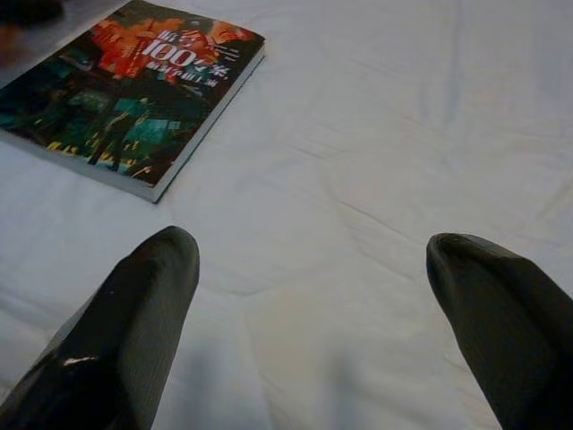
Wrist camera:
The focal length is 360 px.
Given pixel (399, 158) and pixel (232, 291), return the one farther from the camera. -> Between pixel (399, 158) and pixel (232, 291), the one lying at greater depth is pixel (399, 158).
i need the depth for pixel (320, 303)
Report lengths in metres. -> In camera coordinates, pixel (320, 303) has a depth of 0.208 m.
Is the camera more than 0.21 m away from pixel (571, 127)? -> yes
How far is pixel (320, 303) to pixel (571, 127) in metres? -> The segment joining pixel (320, 303) and pixel (571, 127) has a length of 0.317 m.
